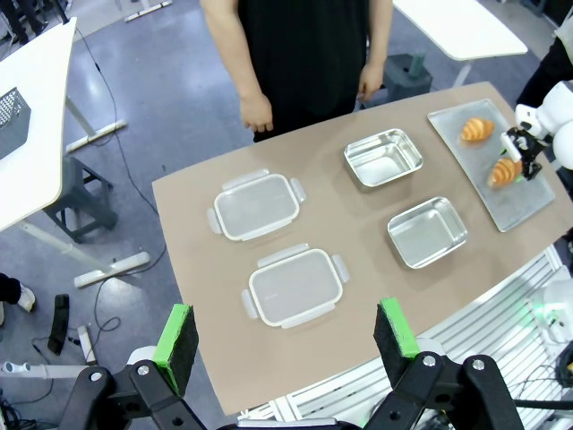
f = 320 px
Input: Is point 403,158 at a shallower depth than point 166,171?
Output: Yes.
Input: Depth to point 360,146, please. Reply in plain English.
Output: Depth: 80 cm.
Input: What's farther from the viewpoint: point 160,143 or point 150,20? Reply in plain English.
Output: That would be point 150,20.
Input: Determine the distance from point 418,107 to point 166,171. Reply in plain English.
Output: Estimated: 146 cm.
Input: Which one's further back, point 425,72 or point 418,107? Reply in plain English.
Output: Point 425,72 sits farther back.
